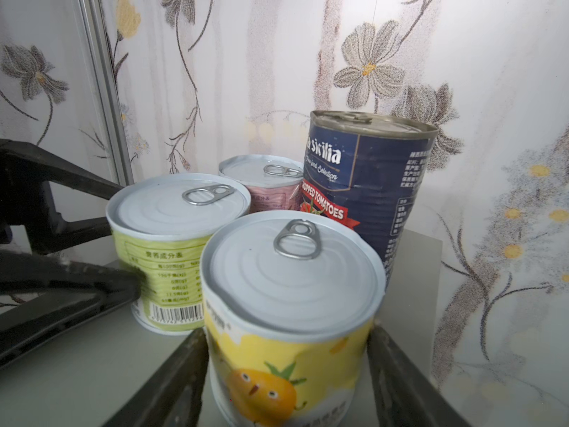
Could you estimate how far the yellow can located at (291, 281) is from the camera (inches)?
The camera is 3.6 inches from the yellow can located at (291, 281).
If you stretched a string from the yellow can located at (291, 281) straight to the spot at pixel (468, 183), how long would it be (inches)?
Straight line: 12.9 inches.
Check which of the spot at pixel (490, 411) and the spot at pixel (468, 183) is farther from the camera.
It would be the spot at pixel (490, 411).
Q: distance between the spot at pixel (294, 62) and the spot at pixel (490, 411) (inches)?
23.8 inches
